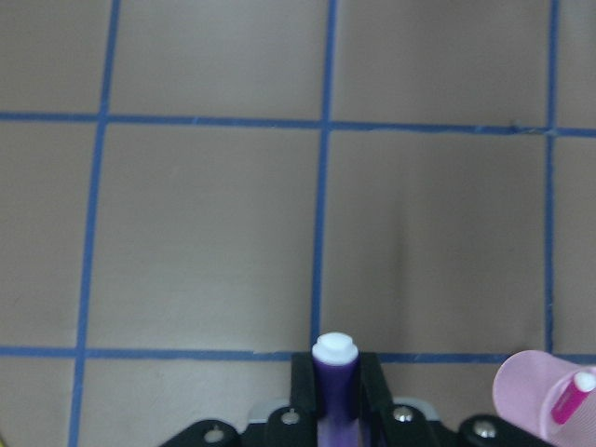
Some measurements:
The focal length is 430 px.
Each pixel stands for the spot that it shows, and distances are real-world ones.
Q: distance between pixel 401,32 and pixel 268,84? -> 16.0cm
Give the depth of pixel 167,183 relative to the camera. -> 46.1cm
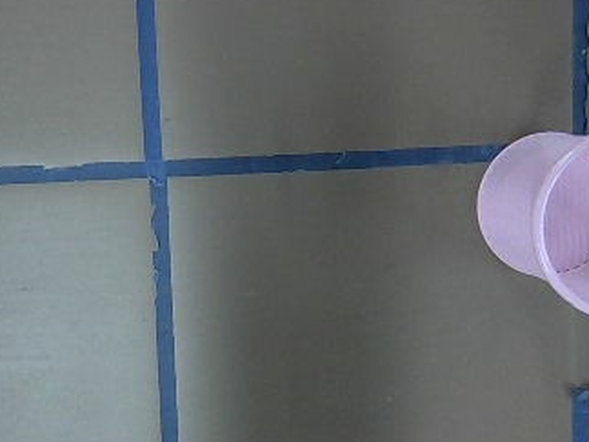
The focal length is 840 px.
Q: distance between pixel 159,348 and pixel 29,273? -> 8.5cm
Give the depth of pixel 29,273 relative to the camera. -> 47.2cm
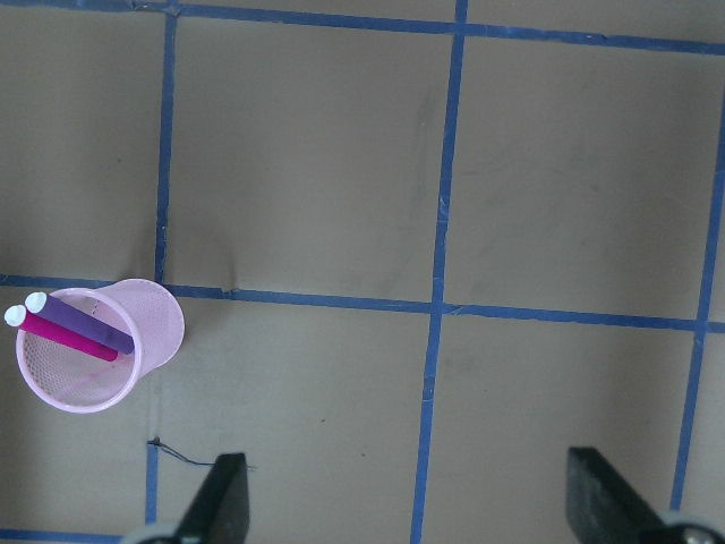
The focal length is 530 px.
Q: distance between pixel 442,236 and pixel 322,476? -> 24.5cm
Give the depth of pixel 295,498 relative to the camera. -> 48.6cm
